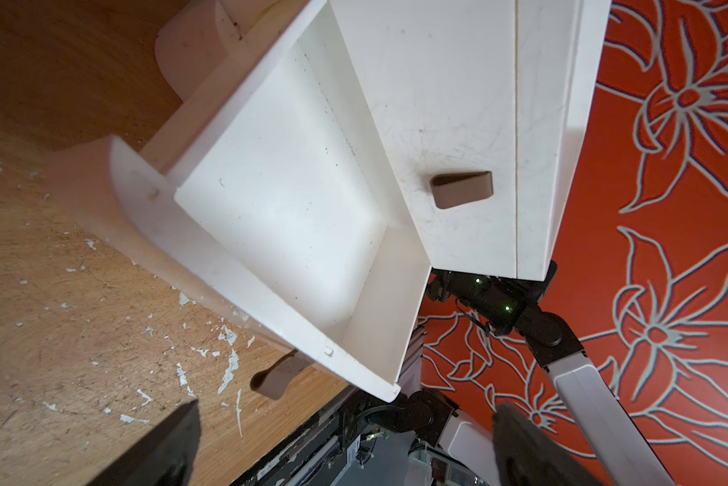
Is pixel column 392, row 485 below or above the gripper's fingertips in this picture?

below

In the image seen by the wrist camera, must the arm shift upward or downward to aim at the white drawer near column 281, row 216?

up

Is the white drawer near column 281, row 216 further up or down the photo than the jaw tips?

up

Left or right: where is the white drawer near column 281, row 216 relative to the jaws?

left

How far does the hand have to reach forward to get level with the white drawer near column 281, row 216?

14.1 centimeters

